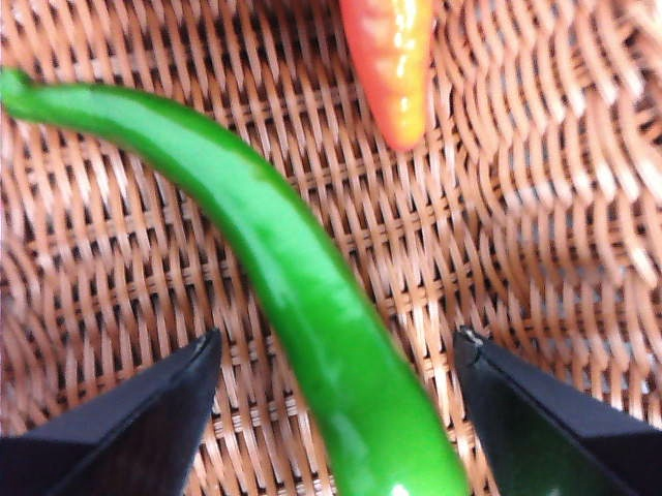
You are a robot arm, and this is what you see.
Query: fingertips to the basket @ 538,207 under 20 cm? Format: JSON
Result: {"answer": true}
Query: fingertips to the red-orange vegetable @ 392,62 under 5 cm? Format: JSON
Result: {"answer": false}
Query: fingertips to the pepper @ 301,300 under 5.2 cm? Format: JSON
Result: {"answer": true}
